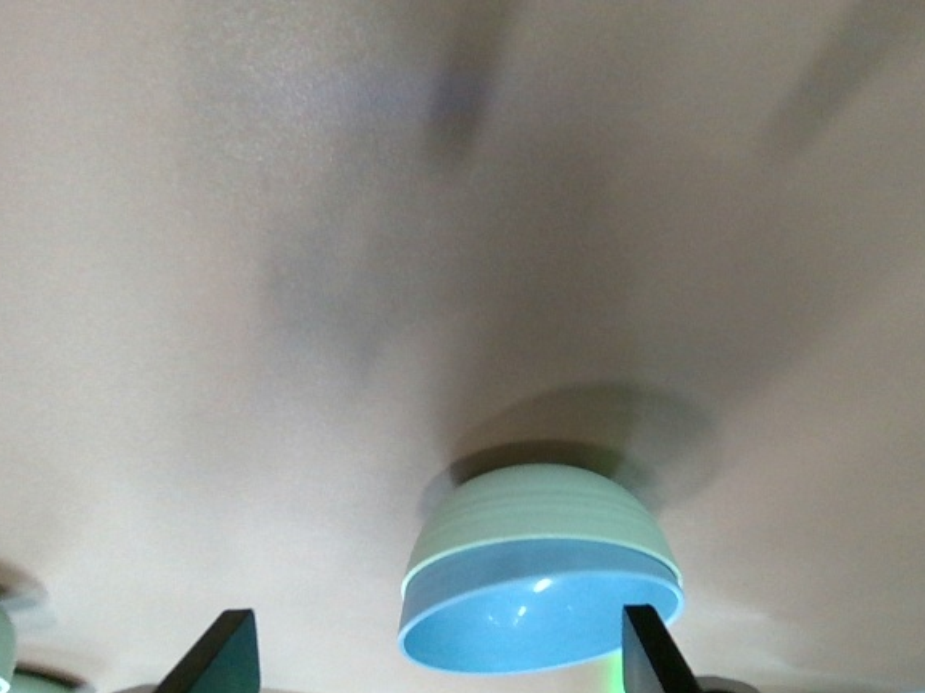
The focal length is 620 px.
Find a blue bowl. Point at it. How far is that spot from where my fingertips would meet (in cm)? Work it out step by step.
Where the fingertips would meet: pixel (442, 613), depth ≈ 16.4 cm
Blue bowl: pixel (517, 605), depth ≈ 35.0 cm
Ahead = object depth − fingertip depth = 35.0 − 16.4 = 18.6 cm
Right of the fingertips ≈ 3.0 cm
Down from the fingertips ≈ 6.3 cm
Total distance = √(ahead² + right² + down²) = √(18.6² + 3.0² + 6.3²) = 19.9 cm
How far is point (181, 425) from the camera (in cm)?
28.7
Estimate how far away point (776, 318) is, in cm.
23.4
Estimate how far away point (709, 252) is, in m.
0.210
